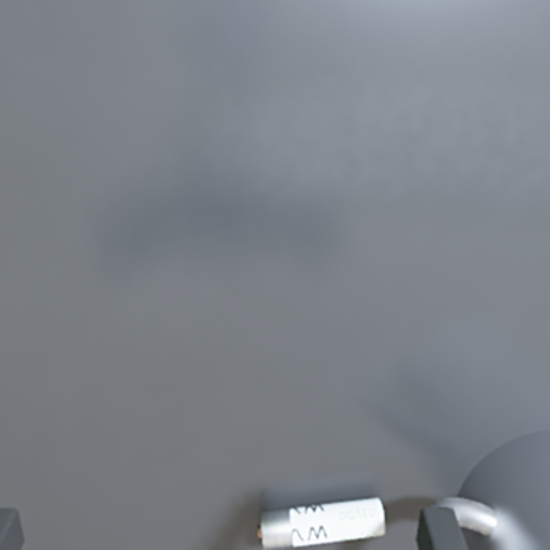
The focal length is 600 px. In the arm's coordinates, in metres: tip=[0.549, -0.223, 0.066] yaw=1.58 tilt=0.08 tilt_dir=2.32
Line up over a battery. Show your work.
Battery: pixel (321, 523)
Going straight down, the gripper lands at: (224, 344)
Offset right in the image ~ 0.037 m
Offset up in the image ~ -0.075 m
Image right, in the arm's axes = (cos(yaw), sin(yaw)) = (cos(1.58), sin(1.58)) = (-0.009, 1.000)
Image up, in the arm's axes = (-sin(yaw), cos(yaw)) = (-1.000, -0.009)
Move = offset right * image right + offset up * image up = 0.037 * (-0.009, 1.000) + (-0.075) * (-1.000, -0.009) = (0.075, 0.038) m
Target = tip + move = (0.549, -0.223) + (0.075, 0.038) = (0.624, -0.185) m
Distance to move = sqrt(0.075**2 + 0.038**2) = 0.084 m
Lined up before the move (within 0.02 m)? 0.084 >= 0.02, so no
